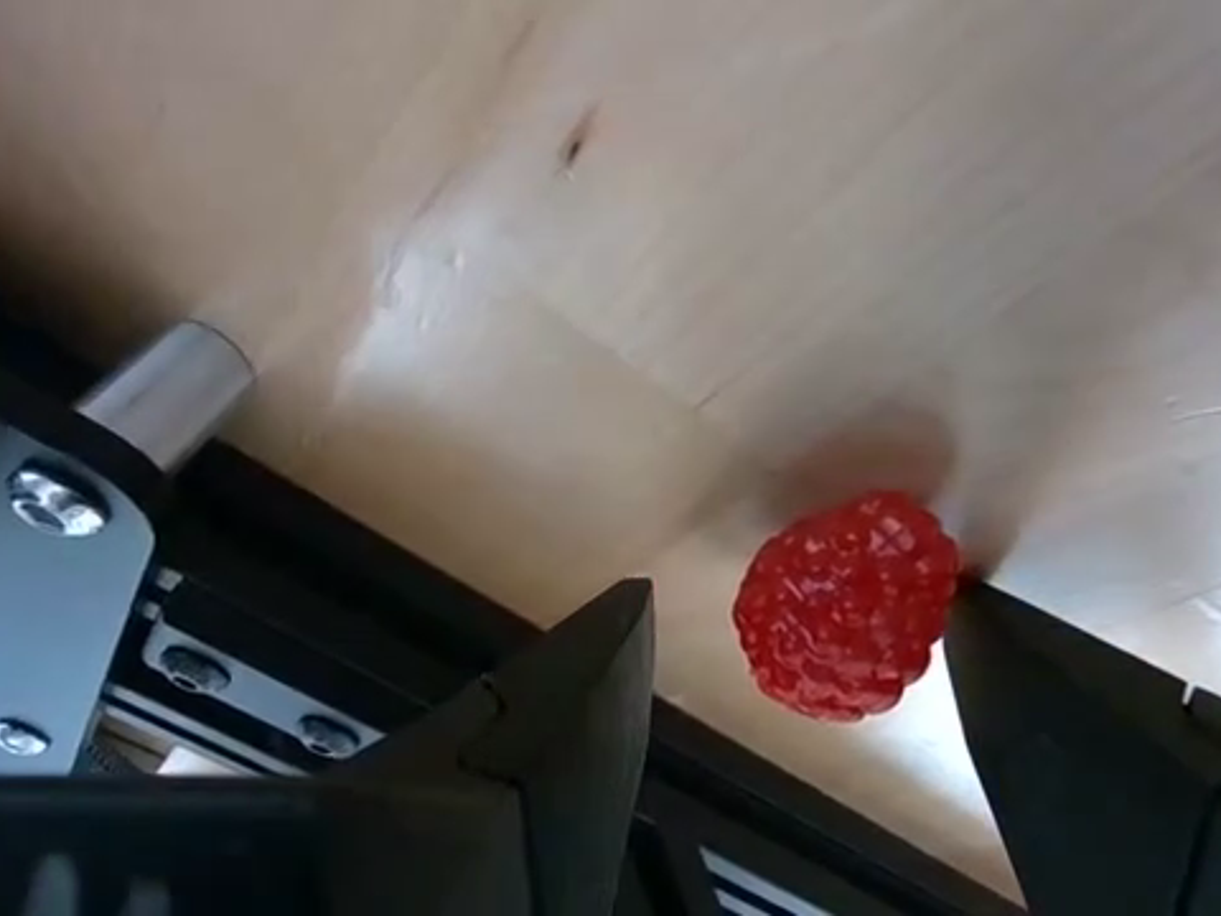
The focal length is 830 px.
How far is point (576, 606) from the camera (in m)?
0.093
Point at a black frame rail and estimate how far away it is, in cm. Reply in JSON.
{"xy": [370, 563], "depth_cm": 11.7}
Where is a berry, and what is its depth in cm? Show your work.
Pixel: (939, 591)
Endpoints: (799, 711), (891, 490)
Size in the image = √((891 − 799)² + (711 − 490)²) = 239 px
Actual size ≈ 2.9 cm
Depth = focal length × actual size ÷ size in the image = 830 × 2.9 ÷ 239 = 10.1 cm
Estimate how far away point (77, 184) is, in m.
0.087
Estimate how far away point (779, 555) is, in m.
0.097
